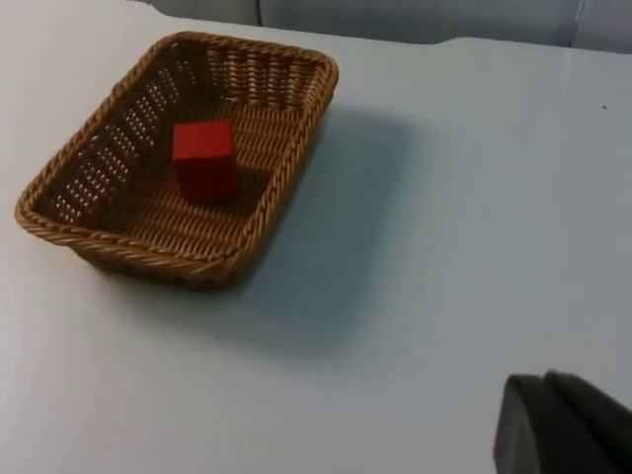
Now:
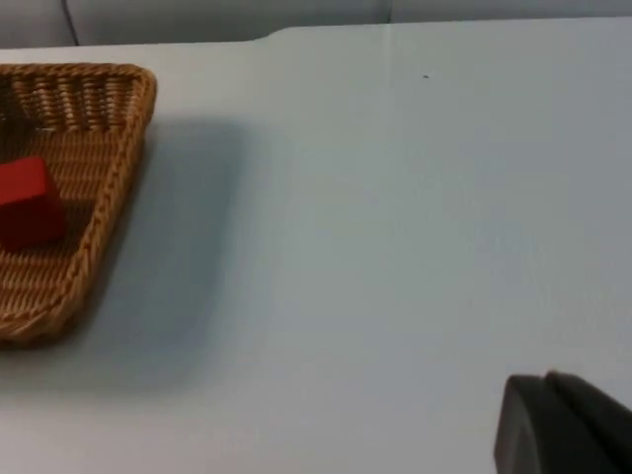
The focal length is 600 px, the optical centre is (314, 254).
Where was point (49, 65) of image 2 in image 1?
[242, 40]
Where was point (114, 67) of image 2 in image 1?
[300, 51]
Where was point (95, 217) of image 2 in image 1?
[272, 185]
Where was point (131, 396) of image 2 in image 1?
[279, 352]
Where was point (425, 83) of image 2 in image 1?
[601, 110]
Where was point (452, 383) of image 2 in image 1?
hidden
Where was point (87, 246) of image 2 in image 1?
[263, 210]
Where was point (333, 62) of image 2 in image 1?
[507, 76]
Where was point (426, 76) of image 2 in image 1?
[603, 103]
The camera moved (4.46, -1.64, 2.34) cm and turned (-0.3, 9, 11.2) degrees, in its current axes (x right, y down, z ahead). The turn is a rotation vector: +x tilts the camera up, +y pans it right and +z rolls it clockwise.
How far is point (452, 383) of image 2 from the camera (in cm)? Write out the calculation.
Same point in image 1: hidden, so can't triangulate
Estimated depth ≈ 41.7 cm
